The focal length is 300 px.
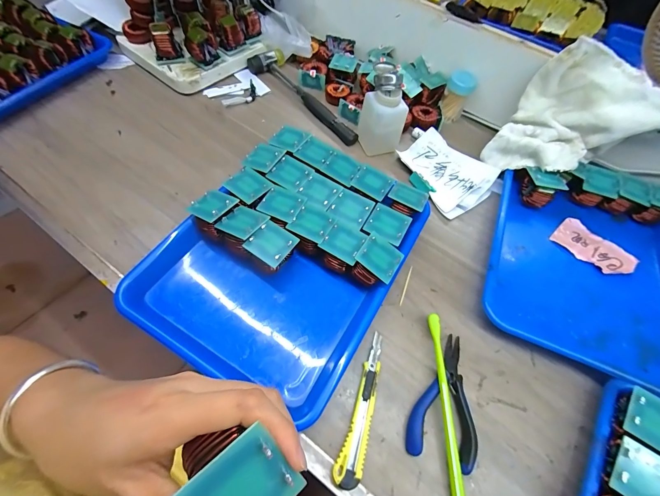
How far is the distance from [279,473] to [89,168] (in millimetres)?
494

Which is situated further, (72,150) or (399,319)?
(72,150)

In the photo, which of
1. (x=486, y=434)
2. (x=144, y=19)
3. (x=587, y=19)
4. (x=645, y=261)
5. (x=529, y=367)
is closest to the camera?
(x=486, y=434)

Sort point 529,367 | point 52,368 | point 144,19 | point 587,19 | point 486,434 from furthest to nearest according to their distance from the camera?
1. point 587,19
2. point 144,19
3. point 529,367
4. point 486,434
5. point 52,368

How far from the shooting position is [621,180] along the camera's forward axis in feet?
1.468

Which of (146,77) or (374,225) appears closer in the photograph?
(374,225)

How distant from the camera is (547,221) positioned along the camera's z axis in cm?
46.0

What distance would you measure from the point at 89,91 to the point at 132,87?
6.6 cm

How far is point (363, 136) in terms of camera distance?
0.494 meters

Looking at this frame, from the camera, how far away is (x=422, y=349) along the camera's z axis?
34.4 cm

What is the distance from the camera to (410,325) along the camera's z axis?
1.175ft

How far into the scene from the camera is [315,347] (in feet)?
1.087

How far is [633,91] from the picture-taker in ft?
1.357

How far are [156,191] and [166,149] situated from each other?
87 mm

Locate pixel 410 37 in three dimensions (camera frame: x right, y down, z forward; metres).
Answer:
(0.147, -0.382, 0.552)

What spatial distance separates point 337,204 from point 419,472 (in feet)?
0.959

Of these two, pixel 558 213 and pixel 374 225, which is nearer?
pixel 374 225

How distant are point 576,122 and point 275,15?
0.572 metres

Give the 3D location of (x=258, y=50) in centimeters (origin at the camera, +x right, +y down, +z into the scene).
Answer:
(-13.8, -38.1, 58.8)

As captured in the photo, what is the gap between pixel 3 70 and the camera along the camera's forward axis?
46.1 cm

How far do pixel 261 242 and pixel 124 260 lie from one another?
0.176 metres

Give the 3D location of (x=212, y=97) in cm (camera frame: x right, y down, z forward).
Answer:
(-21.2, -27.2, 54.9)

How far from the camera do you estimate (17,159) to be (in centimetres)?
43.5
